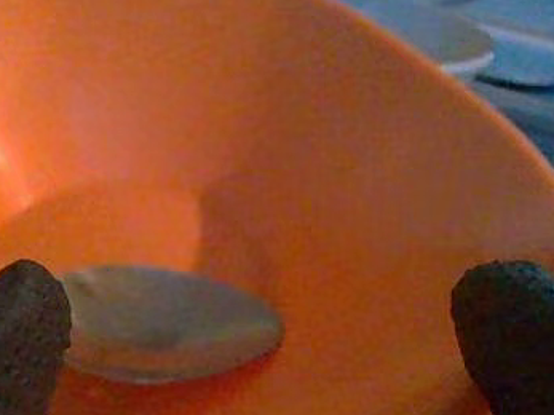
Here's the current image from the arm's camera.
The spot at (x=482, y=380) lies at roughly 3.8 inches from the camera.
The camera's distance to the metal spoon at pixel (x=162, y=323) comes out to 6.0 inches.
The real-world distance between the spot at (x=534, y=318) and the metal spoon at pixel (x=162, y=323) is approximately 3.6 inches.
The straight-line distance between the spot at (x=482, y=380) and the spot at (x=505, y=350) is 0.3 inches.
The spot at (x=505, y=350) is at a depth of 3.6 inches.
Measured from the camera, the spot at (x=286, y=283) sits behind the spot at (x=77, y=292) by 1.2 inches.
Taking depth into account, the spot at (x=77, y=292) and the spot at (x=443, y=396) are 3.5 inches apart.
The spot at (x=173, y=187) sits 8.0 inches from the camera.
